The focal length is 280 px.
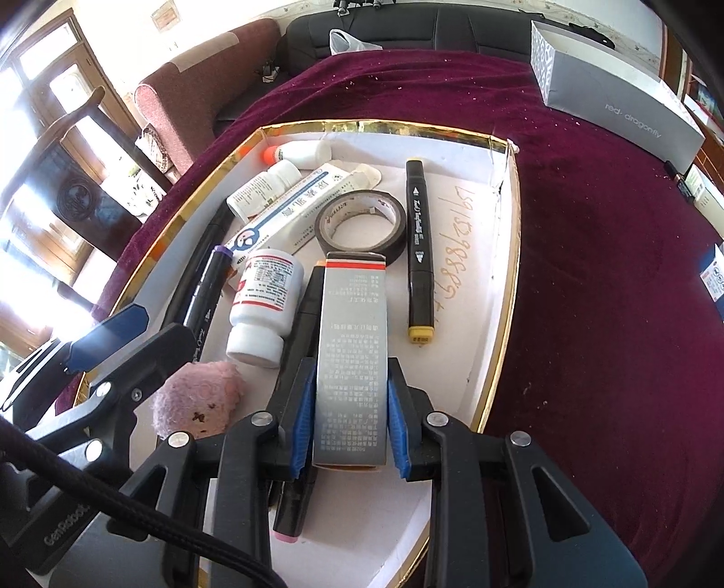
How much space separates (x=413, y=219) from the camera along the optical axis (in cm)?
16.4

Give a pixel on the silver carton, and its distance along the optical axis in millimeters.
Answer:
(351, 362), 105 millimeters

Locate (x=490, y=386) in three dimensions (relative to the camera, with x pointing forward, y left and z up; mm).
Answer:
(90, -53, -33)

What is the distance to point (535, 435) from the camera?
0.106m

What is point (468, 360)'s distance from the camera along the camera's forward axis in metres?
0.132

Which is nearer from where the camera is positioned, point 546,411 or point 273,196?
point 546,411

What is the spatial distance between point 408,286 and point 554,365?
97mm

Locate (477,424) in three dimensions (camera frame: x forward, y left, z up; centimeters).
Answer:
(8.5, -4.7, -4.6)

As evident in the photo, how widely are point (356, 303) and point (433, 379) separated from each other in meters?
0.057

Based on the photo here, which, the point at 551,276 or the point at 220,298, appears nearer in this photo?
the point at 551,276

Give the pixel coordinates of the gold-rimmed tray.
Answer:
(500, 290)

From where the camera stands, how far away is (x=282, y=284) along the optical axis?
5.65 inches

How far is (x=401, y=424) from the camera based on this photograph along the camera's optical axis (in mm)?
77

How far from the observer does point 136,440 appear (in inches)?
5.57

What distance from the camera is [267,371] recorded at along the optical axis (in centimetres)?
15.0

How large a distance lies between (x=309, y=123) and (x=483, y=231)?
0.564 feet

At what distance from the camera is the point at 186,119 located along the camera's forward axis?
89.6 centimetres

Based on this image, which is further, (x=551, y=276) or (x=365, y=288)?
(x=551, y=276)
